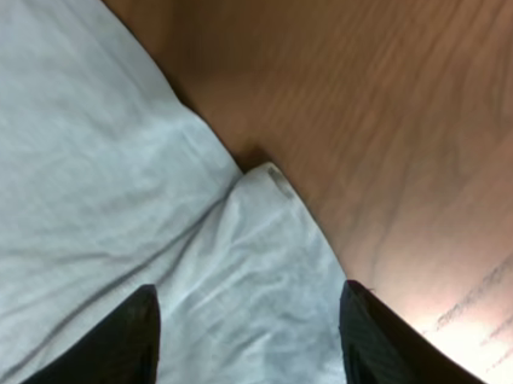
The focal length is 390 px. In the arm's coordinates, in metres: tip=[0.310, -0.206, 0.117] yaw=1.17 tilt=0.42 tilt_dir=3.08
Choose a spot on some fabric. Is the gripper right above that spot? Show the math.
Fabric: at (58, 191)
Going straight down, the gripper lands at: (281, 224)
Error right in the image ≈ -0.137 m
Error up in the image ≈ 0.016 m
Image right, in the arm's axes = (cos(yaw), sin(yaw)) = (cos(1.17), sin(1.17)) = (0.390, 0.921)
Image up, in the arm's axes = (-sin(yaw), cos(yaw)) = (-0.921, 0.390)
Move = error right × image right + error up × image up = -0.137 × (0.390, 0.921) + 0.016 × (-0.921, 0.390) = (-0.068, -0.120) m
Goal = tip + move = (0.310, -0.206) + (-0.068, -0.120) = (0.242, -0.326) m
Distance to move = √((-0.068)² + (-0.120)²) = 0.138 m
Lined up (within 0.02 m)? 0.138 ≥ 0.02, so no
